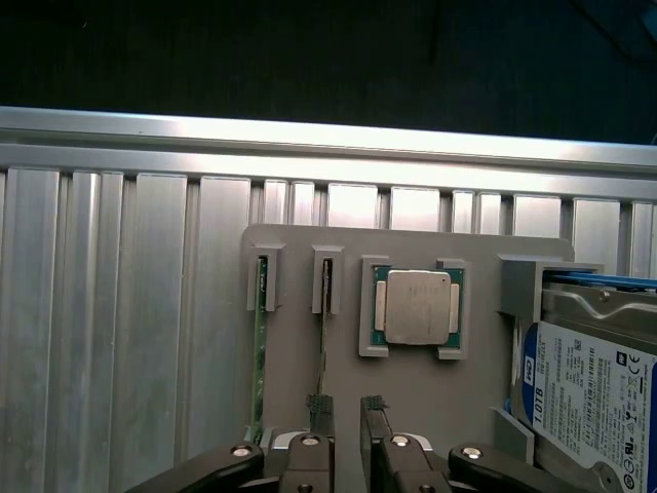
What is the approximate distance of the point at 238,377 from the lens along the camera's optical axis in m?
0.246

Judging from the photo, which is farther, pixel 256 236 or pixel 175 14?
pixel 175 14

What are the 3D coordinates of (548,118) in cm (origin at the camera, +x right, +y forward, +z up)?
(61.4, 111.3, 36.8)

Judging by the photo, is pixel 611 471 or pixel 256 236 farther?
pixel 256 236

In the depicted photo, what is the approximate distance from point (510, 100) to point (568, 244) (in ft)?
3.306

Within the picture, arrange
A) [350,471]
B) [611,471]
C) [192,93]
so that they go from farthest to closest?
[192,93]
[350,471]
[611,471]

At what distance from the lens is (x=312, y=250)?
0.247m

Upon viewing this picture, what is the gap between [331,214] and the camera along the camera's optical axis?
25.3 cm

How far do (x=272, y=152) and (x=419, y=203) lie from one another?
0.321 feet

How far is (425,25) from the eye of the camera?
3.587ft

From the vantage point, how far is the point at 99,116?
0.801 ft

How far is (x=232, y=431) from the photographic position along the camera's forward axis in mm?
245

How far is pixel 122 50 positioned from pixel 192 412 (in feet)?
3.611

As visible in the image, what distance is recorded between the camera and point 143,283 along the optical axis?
24.6 cm

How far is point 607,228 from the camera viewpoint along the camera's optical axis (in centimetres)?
26.2

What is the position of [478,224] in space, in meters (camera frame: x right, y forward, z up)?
(0.096, 0.257, 0.017)

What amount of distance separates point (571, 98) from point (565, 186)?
3.547 ft

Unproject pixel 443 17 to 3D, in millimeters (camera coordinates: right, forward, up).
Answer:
(319, 1098, 639)

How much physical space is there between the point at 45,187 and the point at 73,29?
1070mm

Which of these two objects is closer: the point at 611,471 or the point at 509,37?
the point at 611,471

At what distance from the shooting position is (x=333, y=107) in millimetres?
1069

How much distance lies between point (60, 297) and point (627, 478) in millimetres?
298

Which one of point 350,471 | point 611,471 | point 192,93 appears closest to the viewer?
point 611,471
